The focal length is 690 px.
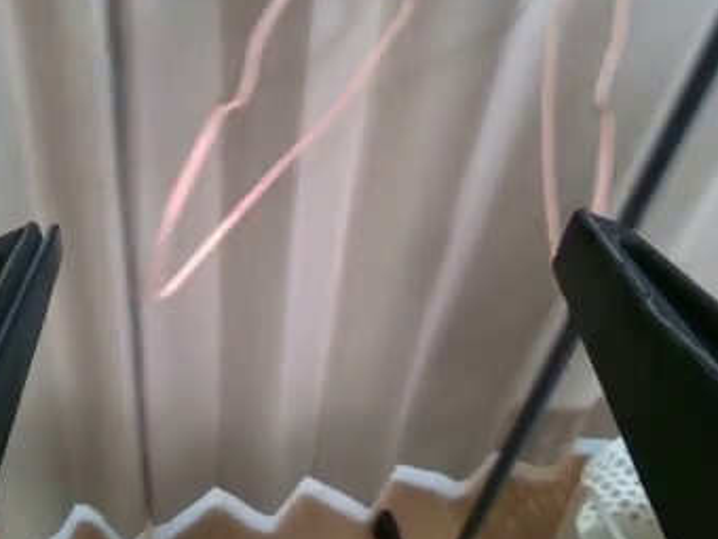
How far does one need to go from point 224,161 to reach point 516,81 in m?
0.338

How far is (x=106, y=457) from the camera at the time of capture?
3.379 feet

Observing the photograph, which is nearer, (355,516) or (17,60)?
(17,60)

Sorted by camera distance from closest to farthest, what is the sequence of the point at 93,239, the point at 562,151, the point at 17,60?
the point at 17,60 < the point at 93,239 < the point at 562,151

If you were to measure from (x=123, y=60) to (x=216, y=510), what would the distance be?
3.060 ft

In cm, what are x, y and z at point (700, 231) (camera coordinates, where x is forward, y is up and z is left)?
(109.8, 5.6, -49.6)

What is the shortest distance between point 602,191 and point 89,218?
0.663 metres

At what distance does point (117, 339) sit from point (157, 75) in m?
0.351

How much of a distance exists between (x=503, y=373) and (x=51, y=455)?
0.759 m

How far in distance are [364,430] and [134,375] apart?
46.4 cm

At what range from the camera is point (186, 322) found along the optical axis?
2.996 ft

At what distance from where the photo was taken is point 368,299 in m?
1.022

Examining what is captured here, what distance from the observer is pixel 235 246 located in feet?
2.897

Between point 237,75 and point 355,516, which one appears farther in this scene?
point 355,516

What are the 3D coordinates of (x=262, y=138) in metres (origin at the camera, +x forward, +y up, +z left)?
(0.767, 0.147, 0.110)

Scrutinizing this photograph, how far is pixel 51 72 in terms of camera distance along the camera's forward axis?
2.091 feet

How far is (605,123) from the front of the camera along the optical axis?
900 millimetres

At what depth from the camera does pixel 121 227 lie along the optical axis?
740 mm

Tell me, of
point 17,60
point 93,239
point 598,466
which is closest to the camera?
point 17,60

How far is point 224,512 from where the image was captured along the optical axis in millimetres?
1288

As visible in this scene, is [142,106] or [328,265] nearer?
[142,106]

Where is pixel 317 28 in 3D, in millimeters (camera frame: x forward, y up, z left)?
(682, 238, 43)

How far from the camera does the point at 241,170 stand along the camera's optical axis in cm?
80.2
